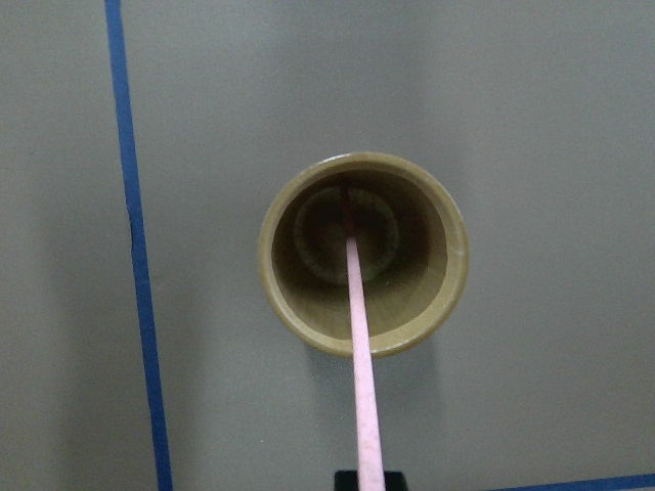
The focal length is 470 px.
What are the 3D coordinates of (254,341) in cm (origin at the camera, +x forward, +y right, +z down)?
(31.7, -5.0, 6.5)

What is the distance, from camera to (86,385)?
0.32 m

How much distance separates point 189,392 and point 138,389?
3.4 cm

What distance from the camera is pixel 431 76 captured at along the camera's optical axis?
30.5 cm

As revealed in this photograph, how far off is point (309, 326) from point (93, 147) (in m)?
0.21

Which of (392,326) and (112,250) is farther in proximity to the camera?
(112,250)

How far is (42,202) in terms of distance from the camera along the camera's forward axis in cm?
30.6

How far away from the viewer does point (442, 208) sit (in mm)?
192

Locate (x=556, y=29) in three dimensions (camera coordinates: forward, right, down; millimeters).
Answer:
(305, 147, -139)

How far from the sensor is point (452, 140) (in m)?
0.31

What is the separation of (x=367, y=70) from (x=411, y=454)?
0.26 m

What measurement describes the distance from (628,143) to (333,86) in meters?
0.20

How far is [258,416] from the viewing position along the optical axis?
12.62 inches

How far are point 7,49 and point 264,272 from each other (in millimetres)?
249

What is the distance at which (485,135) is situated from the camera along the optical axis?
309mm

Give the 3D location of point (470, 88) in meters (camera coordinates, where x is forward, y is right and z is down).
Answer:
(0.306, 0.092, -0.101)

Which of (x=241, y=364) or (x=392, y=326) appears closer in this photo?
(x=392, y=326)

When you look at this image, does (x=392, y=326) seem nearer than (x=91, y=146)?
Yes

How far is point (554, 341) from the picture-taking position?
0.32 m

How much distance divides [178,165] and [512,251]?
0.743 ft

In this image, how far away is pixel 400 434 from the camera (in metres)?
0.32
